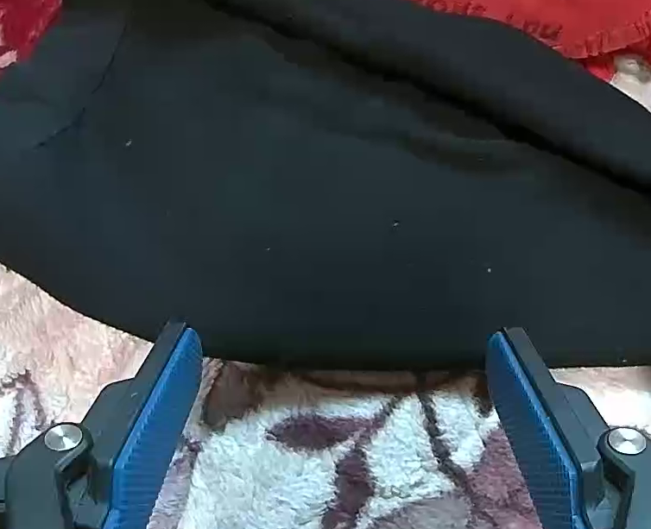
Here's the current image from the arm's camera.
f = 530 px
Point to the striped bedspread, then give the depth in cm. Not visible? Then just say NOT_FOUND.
NOT_FOUND
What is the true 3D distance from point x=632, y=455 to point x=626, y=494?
Looks like 0.8 cm.
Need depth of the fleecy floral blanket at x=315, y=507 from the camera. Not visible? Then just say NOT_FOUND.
It's about 17.2 cm away.
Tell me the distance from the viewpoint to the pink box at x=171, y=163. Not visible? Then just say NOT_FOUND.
NOT_FOUND
